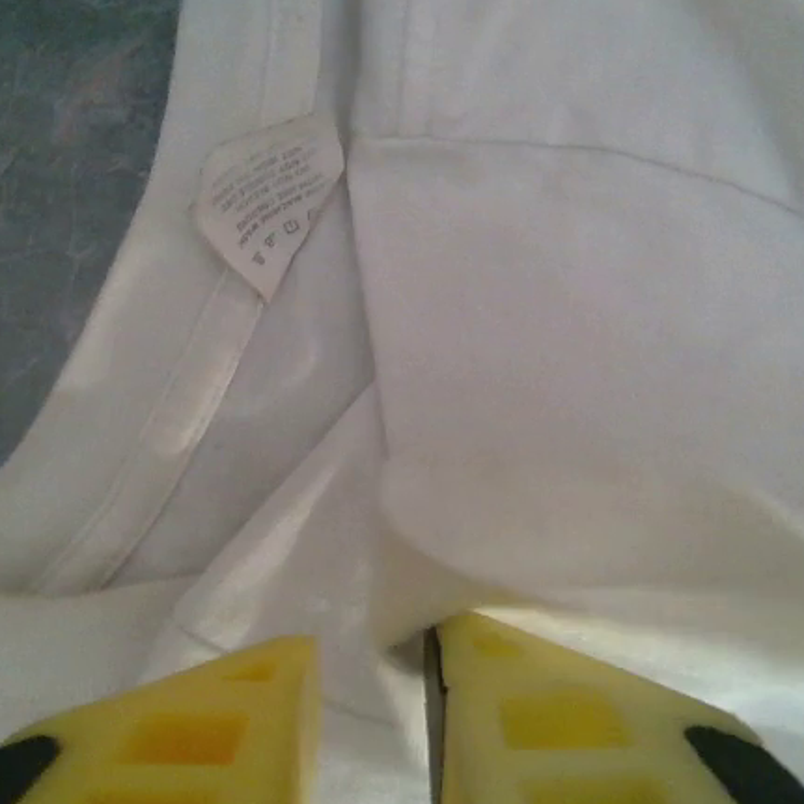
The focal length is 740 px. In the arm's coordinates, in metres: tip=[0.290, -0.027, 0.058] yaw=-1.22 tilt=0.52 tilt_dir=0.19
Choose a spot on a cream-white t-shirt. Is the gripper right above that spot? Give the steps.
Cream-white t-shirt: pixel (650, 303)
Going straight down, the gripper lands at: (353, 584)
Offset right in the image ≈ 0.059 m
Offset up in the image ≈ 0.051 m
Image right, in the arm's axes = (cos(yaw), sin(yaw)) = (cos(-1.22), sin(-1.22)) = (0.344, -0.939)
Image up, in the arm's axes = (-sin(yaw), cos(yaw)) = (0.939, 0.344)
Move = offset right * image right + offset up * image up = 0.059 * (0.344, -0.939) + 0.051 * (0.939, 0.344) = (0.068, -0.038) m
New position = tip + move = (0.290, -0.027) + (0.068, -0.038) = (0.358, -0.065) m
Length of the move = sqrt(0.068^2 + (-0.038)^2) = 0.078 m
Lined up (within 0.02 m)? 0.078 >= 0.02, so no
